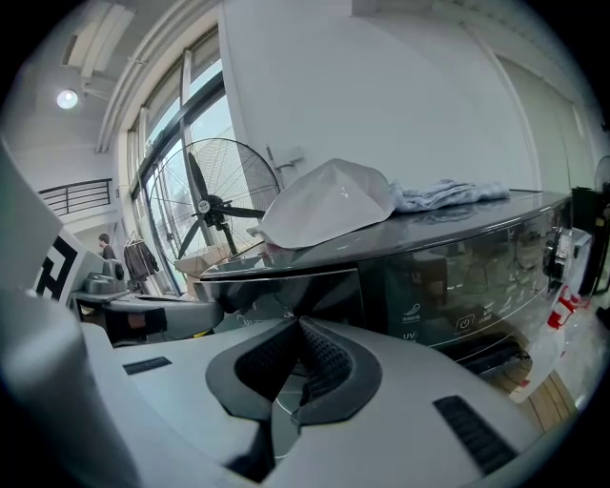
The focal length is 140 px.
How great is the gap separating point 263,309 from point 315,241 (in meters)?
0.080

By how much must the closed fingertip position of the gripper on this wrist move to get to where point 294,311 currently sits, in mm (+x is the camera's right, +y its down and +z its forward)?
(1, 1, 6)

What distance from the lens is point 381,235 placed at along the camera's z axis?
0.404ft

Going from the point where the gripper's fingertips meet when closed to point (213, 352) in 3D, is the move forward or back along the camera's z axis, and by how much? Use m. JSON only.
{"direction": "back", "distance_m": 0.055}

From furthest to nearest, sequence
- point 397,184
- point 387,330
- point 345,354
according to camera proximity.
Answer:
point 397,184, point 387,330, point 345,354

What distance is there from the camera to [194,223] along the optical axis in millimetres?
642

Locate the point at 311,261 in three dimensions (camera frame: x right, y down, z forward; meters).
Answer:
(0.007, 0.012, 0.111)

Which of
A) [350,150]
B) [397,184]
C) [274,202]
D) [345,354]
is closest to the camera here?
[345,354]

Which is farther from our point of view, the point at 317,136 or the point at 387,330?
the point at 317,136

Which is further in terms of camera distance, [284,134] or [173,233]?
[173,233]

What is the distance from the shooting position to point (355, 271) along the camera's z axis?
0.099 meters

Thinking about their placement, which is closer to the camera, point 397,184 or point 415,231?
point 415,231

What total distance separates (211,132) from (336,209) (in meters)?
1.830

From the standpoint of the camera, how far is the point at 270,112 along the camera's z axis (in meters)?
0.694

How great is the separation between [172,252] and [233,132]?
80.49 inches

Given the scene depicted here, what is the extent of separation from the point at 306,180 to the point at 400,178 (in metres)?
0.768

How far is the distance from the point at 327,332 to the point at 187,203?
6.783 ft

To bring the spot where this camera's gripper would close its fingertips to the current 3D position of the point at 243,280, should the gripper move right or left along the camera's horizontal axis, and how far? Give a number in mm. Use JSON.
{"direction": "left", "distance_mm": 46}

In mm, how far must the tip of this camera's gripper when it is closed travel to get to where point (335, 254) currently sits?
56

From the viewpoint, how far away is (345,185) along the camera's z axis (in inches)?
6.20

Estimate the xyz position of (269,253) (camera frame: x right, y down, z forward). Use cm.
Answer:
(-3.6, 0.8, 15.4)

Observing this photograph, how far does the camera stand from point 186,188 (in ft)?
4.600

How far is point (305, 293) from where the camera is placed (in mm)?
107

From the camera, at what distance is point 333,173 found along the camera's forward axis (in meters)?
0.151

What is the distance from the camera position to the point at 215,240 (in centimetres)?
144.3

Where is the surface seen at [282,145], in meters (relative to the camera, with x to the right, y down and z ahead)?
(-0.116, -0.590, 0.743)

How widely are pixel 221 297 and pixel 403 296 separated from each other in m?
0.164
